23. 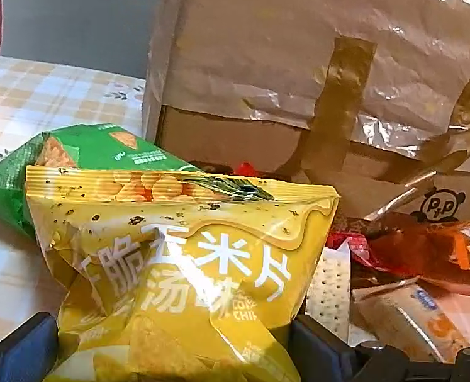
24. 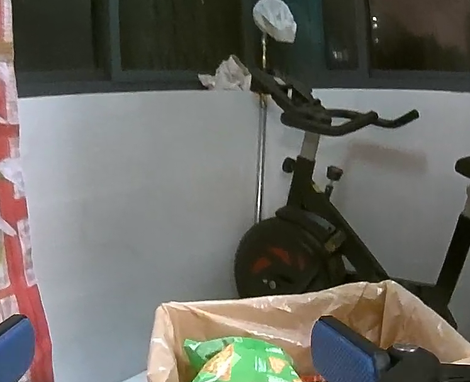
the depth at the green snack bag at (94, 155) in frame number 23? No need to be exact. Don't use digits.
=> Twenty-five centimetres.
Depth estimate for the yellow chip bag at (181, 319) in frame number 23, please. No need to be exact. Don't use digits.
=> Twelve centimetres.
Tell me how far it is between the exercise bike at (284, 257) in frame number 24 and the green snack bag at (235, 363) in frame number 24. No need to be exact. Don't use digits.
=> One hundred twenty-three centimetres.
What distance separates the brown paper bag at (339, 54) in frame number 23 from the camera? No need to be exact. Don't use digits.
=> Twenty-eight centimetres.
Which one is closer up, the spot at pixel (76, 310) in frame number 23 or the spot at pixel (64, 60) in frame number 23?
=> The spot at pixel (76, 310) in frame number 23.
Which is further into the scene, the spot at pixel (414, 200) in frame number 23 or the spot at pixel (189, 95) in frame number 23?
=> The spot at pixel (414, 200) in frame number 23.
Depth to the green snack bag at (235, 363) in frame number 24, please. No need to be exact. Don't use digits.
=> Forty centimetres.
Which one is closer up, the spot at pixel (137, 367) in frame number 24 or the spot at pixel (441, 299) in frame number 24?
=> The spot at pixel (441, 299) in frame number 24.
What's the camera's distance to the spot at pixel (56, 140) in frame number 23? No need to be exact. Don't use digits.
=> Twenty-five centimetres.
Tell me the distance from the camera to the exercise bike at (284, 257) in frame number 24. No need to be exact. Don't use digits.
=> One hundred sixty-one centimetres.
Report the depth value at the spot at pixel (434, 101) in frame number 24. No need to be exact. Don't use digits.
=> One hundred forty-eight centimetres.
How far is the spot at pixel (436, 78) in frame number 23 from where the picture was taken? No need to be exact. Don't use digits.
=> Thirty centimetres.
